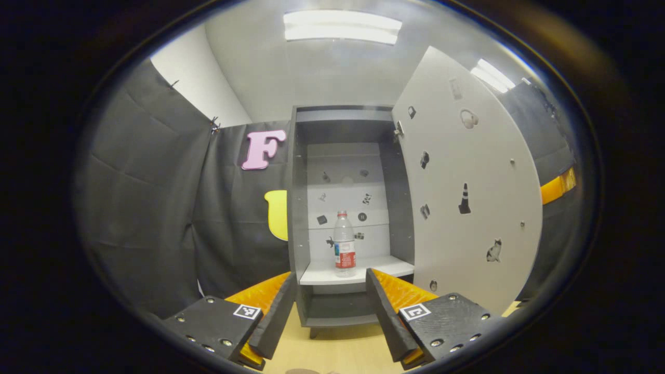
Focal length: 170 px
| depth separation pixel (x=273, y=178) to pixel (x=298, y=70) | 14.6 cm |
| pixel (x=306, y=290) distance from lens | 11.3 cm |
| farther item, pixel (x=429, y=265) vs pixel (x=256, y=208) | pixel (x=256, y=208) |
| camera proximity pixel (x=354, y=101) vs pixel (x=403, y=241) | pixel (x=403, y=241) |
| distance pixel (x=403, y=241) to pixel (x=429, y=265) | 4.3 cm |
| distance pixel (x=256, y=208) to pixel (x=354, y=101) | 51.7 cm |
| real distance pixel (x=273, y=178) to pixel (x=298, y=70) | 39.6 cm |
